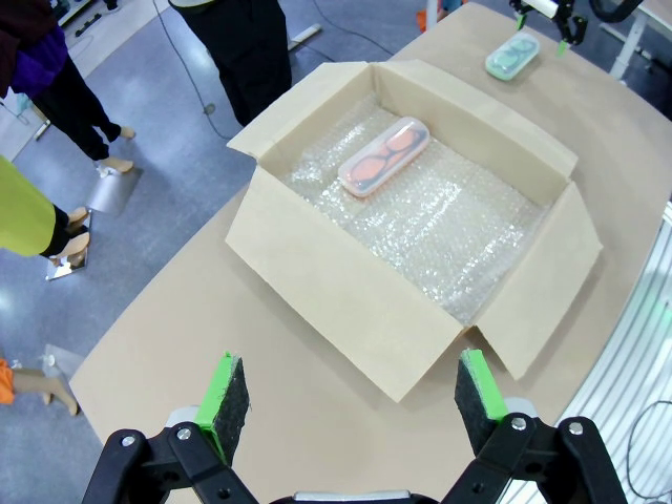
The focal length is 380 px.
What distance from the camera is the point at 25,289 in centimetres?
173.0

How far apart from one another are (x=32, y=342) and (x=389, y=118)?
2.151 metres

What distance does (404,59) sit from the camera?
26.86 inches

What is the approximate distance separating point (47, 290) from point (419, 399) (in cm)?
211.3

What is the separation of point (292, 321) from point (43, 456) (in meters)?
1.938

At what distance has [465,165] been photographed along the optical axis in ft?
1.850

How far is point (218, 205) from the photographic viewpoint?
67.27 inches

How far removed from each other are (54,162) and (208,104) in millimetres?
1259

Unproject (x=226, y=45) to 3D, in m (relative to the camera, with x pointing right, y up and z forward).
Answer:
(-0.315, 0.611, 0.949)

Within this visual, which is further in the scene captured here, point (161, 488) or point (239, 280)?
point (239, 280)

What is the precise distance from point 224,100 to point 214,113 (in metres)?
0.109

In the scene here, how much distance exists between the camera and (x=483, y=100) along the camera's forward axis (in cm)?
55.3

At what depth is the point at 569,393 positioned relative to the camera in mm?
431

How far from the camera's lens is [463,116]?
1.670 ft

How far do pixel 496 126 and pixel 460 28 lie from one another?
389mm

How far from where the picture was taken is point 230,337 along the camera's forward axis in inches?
20.71

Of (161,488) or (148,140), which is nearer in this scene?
(161,488)

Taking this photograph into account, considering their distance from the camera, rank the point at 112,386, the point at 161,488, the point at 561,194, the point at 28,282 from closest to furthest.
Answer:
the point at 161,488, the point at 561,194, the point at 112,386, the point at 28,282

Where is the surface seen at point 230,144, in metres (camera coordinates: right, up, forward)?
(-0.167, 0.180, 0.572)

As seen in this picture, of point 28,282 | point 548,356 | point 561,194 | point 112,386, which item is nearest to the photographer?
point 561,194

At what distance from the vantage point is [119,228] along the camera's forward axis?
1.757 m

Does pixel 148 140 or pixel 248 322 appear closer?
pixel 248 322

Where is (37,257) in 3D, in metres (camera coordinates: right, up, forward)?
(-1.793, 0.000, 1.792)
